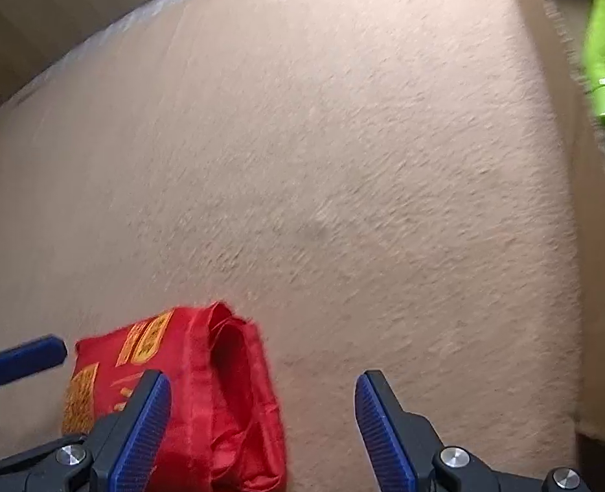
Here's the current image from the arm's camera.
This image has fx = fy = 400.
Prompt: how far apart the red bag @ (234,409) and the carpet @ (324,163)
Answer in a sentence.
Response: It's about 0.127 m.

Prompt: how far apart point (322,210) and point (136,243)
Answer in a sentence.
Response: It's about 0.127 m.

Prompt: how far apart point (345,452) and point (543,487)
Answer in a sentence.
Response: It's about 0.097 m.

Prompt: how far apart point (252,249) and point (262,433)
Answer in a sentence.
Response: It's about 0.093 m.

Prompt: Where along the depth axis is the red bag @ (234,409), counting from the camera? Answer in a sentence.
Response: It's about 0.149 m away.

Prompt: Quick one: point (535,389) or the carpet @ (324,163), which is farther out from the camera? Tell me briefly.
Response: Looks like the carpet @ (324,163).

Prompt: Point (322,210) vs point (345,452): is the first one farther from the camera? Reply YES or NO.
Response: YES

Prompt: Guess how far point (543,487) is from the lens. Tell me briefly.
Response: About 0.063 m from the camera.

